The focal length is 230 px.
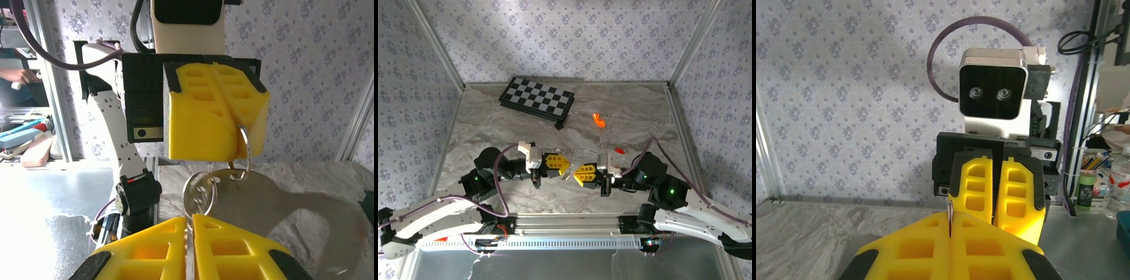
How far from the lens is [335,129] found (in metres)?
0.846

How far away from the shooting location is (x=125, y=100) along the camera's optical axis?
0.507 ft

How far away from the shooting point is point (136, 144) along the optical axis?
0.780m

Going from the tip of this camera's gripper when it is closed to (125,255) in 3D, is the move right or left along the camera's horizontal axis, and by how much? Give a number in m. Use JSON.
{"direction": "left", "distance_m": 0.018}

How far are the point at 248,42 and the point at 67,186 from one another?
0.675 metres

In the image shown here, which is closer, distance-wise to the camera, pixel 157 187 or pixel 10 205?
pixel 157 187

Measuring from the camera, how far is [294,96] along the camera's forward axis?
0.766m

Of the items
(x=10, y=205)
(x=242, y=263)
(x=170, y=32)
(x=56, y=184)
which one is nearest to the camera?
(x=242, y=263)

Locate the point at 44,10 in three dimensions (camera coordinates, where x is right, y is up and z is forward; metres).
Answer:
(-0.368, 0.334, 0.581)

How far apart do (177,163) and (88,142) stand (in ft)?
1.002

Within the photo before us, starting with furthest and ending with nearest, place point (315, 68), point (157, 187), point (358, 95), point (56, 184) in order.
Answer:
point (358, 95), point (315, 68), point (56, 184), point (157, 187)

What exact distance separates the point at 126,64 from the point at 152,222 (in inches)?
17.42

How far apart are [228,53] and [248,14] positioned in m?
0.115

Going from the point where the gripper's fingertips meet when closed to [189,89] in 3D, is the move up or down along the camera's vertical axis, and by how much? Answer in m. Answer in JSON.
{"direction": "up", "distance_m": 0.059}

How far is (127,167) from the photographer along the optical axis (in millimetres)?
452

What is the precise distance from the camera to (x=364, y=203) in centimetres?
61.1

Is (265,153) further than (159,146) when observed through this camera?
Yes

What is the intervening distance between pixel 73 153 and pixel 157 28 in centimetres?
72.7

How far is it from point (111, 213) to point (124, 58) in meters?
0.509

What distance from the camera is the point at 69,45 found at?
2.046ft

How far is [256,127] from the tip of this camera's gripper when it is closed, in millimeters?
51

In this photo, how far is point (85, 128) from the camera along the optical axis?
73.7 cm

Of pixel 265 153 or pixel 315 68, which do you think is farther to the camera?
pixel 265 153

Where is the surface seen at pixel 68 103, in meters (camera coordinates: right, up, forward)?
(-0.365, 0.113, 0.695)

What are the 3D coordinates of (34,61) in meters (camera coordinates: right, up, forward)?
(-0.508, 0.261, 0.747)

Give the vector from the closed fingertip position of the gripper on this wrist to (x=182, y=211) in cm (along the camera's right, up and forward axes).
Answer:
(-1.6, -14.7, 49.0)

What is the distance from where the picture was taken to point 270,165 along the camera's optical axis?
0.792 m
